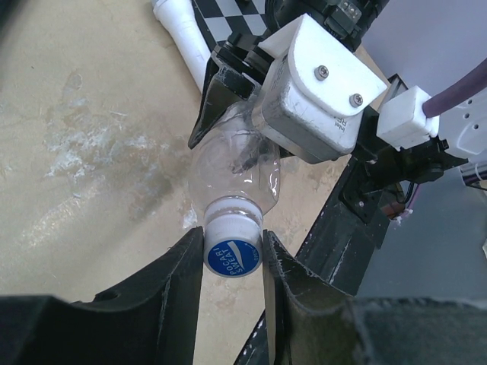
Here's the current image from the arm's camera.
### How much distance separates the camera from the white cap at (232, 233)?
About 14.0 cm.

### In the real world, how wide is the bottle at (233, 178)?
Around 5.5 cm across.

